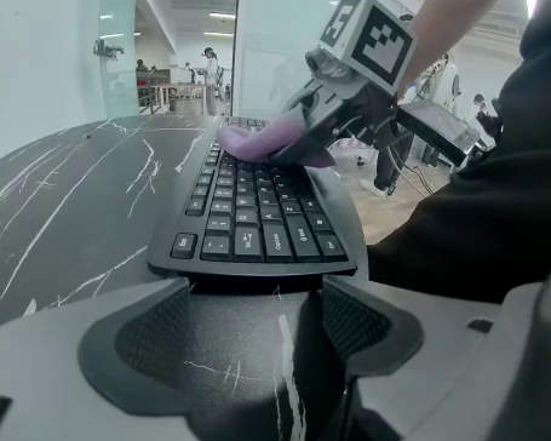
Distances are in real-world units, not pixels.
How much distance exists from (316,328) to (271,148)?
0.165 meters

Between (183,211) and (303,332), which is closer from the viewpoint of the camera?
(303,332)

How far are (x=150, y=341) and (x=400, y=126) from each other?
0.963 feet

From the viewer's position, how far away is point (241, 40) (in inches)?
47.16

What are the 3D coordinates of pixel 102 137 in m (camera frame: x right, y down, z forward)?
(-0.390, -0.174, 0.278)

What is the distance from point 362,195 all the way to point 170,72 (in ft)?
14.118

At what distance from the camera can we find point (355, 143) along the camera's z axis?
5.208 feet

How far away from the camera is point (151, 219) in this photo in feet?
0.469

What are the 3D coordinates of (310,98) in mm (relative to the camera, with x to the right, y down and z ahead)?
(44, -142, 185)

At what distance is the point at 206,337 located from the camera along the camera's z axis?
89mm

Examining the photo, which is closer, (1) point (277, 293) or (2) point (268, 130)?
(1) point (277, 293)

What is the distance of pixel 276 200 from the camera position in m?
0.158

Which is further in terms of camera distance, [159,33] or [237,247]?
[159,33]

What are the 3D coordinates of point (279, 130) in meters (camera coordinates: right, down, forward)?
(0.005, -0.090, 0.167)

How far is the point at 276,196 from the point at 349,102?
11.2 centimetres

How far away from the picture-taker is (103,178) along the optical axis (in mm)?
172

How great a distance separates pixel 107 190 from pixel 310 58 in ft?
0.903

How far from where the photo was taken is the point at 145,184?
7.06 inches

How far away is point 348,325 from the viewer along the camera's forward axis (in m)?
0.072

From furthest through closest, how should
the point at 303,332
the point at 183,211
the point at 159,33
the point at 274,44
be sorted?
the point at 159,33 → the point at 274,44 → the point at 183,211 → the point at 303,332

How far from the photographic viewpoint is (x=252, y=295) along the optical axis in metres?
0.114

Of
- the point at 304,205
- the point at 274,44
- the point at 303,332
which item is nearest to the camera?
the point at 303,332

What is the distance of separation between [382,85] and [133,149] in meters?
0.365
